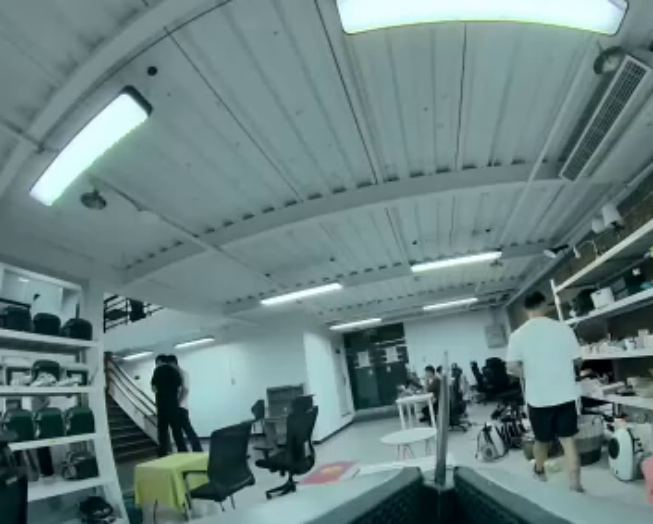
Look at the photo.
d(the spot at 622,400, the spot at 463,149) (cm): 267
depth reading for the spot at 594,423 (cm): 141
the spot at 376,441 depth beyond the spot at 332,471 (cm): 332
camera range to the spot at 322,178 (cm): 264
